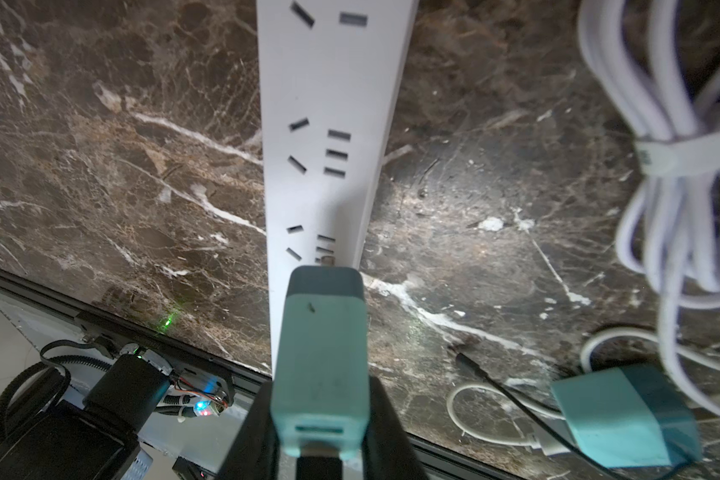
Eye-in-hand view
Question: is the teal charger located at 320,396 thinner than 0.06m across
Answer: yep

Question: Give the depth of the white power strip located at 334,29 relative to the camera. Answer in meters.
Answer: Its depth is about 0.077m.

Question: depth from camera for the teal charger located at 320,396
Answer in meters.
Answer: The depth is 0.071m.

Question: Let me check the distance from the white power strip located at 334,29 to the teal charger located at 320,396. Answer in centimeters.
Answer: They're about 9.0cm apart.

